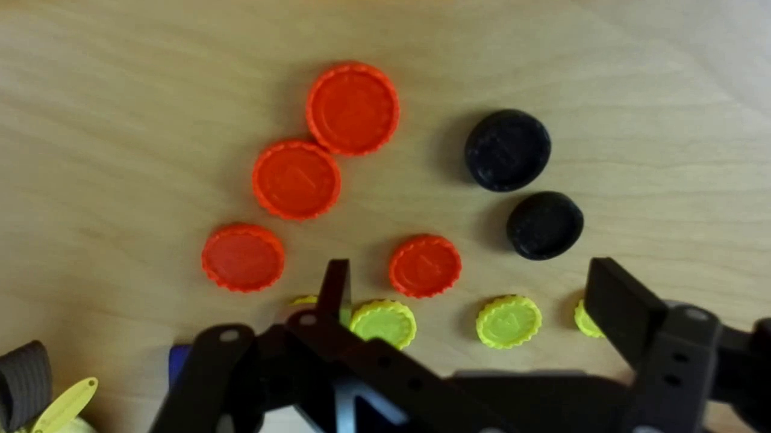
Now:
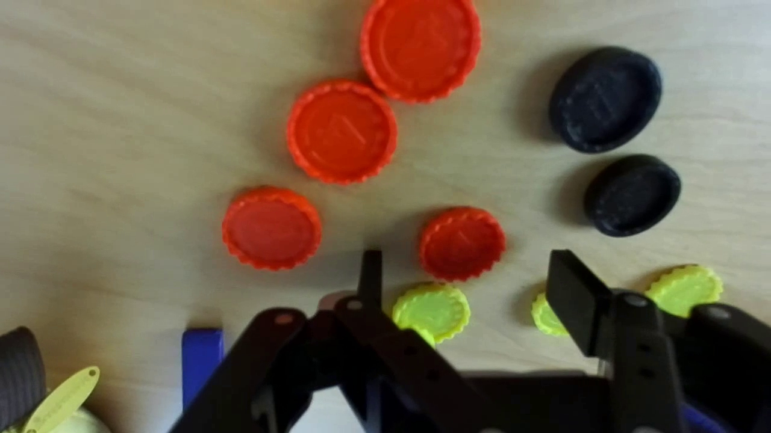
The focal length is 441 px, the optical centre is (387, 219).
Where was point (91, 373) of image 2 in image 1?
[91, 383]
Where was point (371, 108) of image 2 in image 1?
[318, 160]
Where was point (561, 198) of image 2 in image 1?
[485, 228]
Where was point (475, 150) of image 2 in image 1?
[408, 190]
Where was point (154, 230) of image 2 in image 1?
[146, 259]
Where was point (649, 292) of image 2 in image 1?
[577, 308]
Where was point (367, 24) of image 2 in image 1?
[309, 100]
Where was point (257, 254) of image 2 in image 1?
[231, 278]
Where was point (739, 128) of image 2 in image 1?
[627, 169]
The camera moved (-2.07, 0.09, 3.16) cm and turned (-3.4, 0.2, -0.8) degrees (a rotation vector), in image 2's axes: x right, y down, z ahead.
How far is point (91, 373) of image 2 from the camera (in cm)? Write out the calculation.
In image 1: (91, 383)
Lens distortion: small
Without the rotation = (91, 383) rotated by (3.4, -0.2, 0.8) degrees = (93, 350)
Disparity in y = 350 − 373 = -23 px
Pixels from centre = 350 − 219 = 131 px
Depth = (focal length × move down − pixels from centre × move ahead) / disparity = (441 × 0.09 − 131 × 3.16) / (-23) = (39.69 − 413.96) / (-23) = -374.27 / (-23) = 16.3 cm
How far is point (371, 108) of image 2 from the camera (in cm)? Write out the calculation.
In image 1: (318, 160)
Lens distortion: small
Without the rotation = (318, 160) rotated by (3.4, -0.2, 0.8) degrees = (317, 132)
Disparity in x = 317 − 371 = -54 px
Pixels from centre = 317 − 387 = -70 px
Depth = (focal length × move right − pixels from centre × move ahead) / disparity = (441 × (-2.07) − (-70) × 3.16) / (-54) = (-912.87 − (-221.2)) / (-54) = -691.67 / (-54) = 12.8 cm
